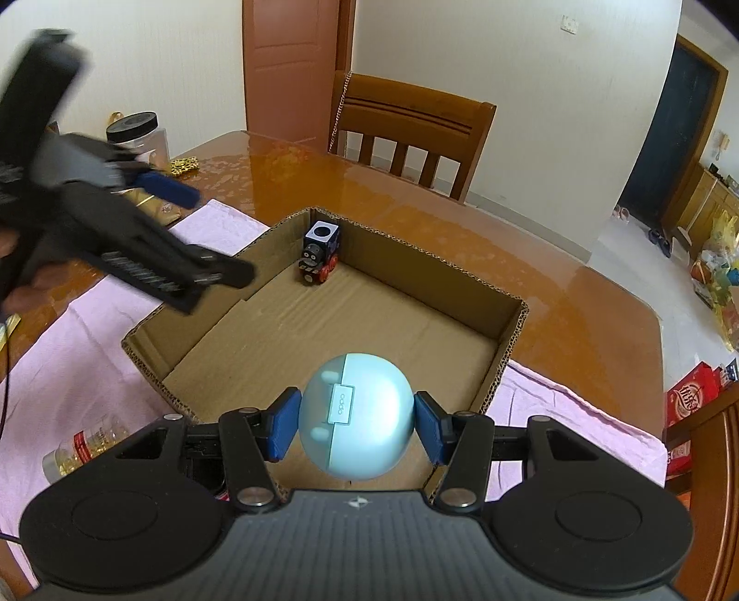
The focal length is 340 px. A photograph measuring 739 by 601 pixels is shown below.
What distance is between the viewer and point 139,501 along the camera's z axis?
4.7cm

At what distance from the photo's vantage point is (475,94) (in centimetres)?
152.2

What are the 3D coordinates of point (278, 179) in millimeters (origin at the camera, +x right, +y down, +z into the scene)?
(-137, -232, 534)

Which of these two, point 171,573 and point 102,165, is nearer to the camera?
point 171,573

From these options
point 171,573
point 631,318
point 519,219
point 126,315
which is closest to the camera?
point 171,573

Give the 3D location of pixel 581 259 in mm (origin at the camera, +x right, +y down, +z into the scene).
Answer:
(1379, -363, 1789)

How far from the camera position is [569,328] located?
37.2 centimetres

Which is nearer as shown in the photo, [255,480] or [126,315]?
[255,480]

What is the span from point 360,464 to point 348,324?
221mm

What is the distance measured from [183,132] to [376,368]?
57.65 inches

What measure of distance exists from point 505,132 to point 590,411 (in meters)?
1.80

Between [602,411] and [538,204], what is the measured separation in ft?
5.99

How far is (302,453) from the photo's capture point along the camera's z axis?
0.816ft

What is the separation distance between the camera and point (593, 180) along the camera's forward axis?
1441 millimetres

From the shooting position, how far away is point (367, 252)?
361 millimetres

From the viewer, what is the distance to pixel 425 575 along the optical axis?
0.124 feet

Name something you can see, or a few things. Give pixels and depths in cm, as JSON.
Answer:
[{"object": "soft pink cloth", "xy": [87, 332], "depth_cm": 30.8}, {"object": "cardboard box", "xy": [510, 332], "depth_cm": 28.1}, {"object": "round blue case", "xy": [355, 416], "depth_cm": 12.3}]

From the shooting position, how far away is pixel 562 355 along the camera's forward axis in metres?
0.35
